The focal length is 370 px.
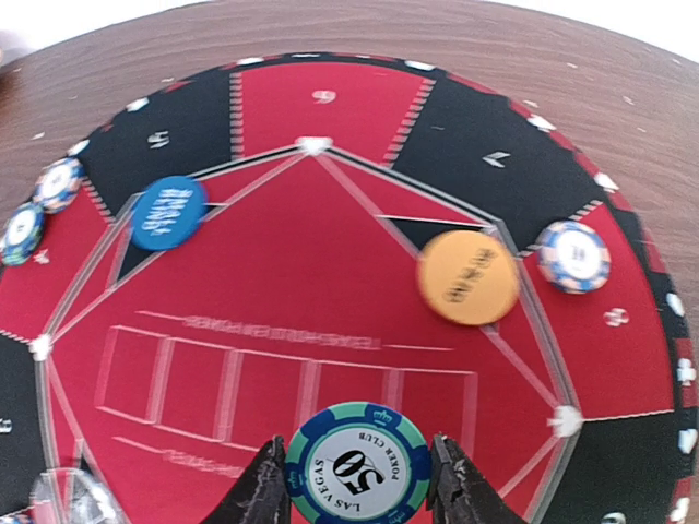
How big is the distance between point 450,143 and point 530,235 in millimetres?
72

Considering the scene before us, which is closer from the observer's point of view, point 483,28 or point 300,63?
point 300,63

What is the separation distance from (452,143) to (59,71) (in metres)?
0.410

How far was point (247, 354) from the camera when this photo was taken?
0.164m

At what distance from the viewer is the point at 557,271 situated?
168mm

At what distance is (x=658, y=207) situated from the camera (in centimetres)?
19.7

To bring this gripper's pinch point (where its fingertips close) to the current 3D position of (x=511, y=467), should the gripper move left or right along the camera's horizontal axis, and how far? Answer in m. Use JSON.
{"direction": "right", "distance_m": 0.070}

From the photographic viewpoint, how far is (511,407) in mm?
152

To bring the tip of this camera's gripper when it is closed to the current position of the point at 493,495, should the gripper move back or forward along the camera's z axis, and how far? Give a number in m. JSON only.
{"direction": "back", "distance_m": 0.031}

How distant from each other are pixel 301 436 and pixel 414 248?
0.382 ft

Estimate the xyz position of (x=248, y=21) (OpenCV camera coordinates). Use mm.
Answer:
(-96, -216, 279)

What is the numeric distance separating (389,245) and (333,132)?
0.267 feet

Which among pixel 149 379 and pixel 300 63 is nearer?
pixel 149 379

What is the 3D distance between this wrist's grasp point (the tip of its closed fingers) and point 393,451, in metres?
0.010

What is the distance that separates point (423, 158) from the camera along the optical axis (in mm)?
206

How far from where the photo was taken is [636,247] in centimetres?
18.2

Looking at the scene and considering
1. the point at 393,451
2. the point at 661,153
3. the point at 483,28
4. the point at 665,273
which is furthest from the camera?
the point at 483,28

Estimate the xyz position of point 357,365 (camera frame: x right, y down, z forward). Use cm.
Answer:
(0.1, 4.7, 16.2)

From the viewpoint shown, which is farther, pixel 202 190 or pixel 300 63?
pixel 300 63

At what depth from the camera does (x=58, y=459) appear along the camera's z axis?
13.8cm

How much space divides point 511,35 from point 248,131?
9.59 inches

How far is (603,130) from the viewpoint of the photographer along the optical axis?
223mm

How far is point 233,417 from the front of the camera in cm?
15.3

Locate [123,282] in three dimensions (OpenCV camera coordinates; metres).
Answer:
(-0.129, 0.013, 0.179)

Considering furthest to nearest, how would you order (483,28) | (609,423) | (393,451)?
(483,28) > (609,423) > (393,451)

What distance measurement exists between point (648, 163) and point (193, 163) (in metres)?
0.321

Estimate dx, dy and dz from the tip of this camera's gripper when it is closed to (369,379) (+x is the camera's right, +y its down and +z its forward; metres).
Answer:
(0.005, -0.001, 0.067)
